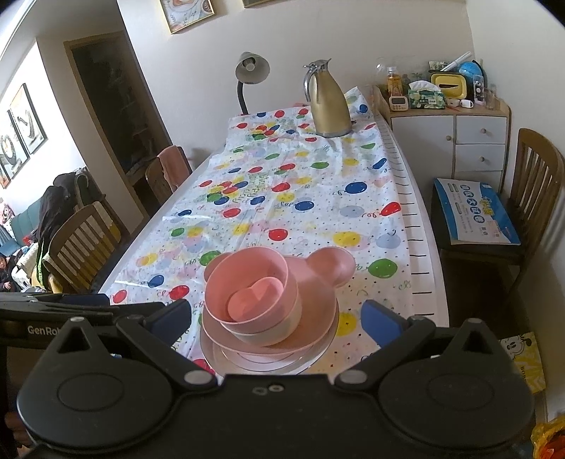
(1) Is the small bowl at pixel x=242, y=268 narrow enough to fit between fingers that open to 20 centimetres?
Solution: Yes
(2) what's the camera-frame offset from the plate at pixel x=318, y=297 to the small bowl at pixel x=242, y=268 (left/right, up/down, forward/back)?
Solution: 10.3 centimetres left, 3.9 centimetres up and 0.4 centimetres forward
